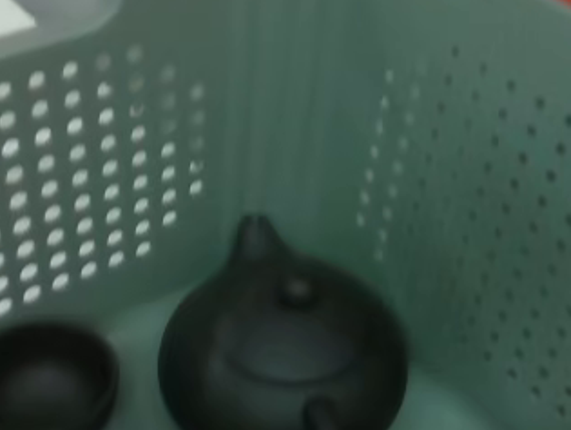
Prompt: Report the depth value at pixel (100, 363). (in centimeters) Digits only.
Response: 37.2

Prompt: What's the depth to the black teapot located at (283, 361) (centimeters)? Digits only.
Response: 34.7

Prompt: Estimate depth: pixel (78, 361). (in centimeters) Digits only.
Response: 37.3

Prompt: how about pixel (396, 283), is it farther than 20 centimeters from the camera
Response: Yep

